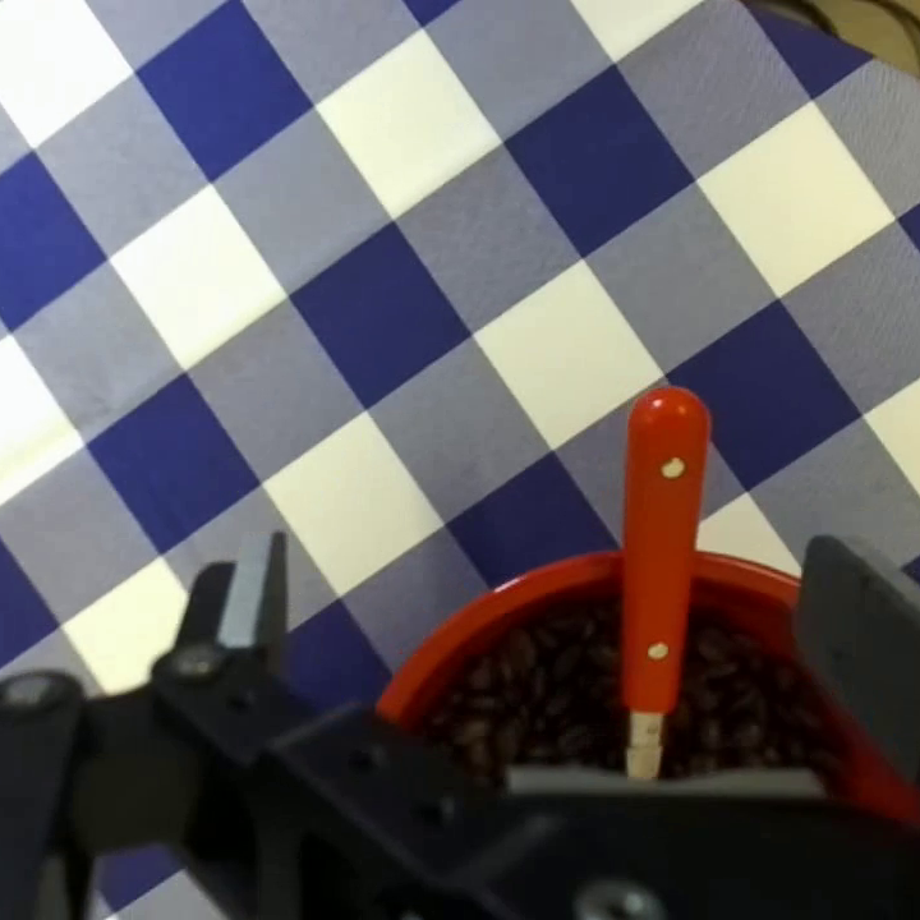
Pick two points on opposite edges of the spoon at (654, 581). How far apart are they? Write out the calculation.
Actual size ~ 1.5 cm
Opposite edges: (624, 579), (690, 585)
Size in pixels = sqrt((690 - 624)**2 + (585 - 579)**2) = 66 px
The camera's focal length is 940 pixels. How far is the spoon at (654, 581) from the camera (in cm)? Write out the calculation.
Distance = focal length * actual size / size in pixels = 940 * 1.5 / 66 = 21.4 cm
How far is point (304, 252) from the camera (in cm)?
29.7
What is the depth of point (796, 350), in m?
0.28
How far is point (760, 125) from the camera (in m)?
0.28
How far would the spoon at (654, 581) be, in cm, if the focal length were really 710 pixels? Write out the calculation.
Distance = focal length * actual size / size in pixels = 710 * 1.5 / 66 = 16.1 cm
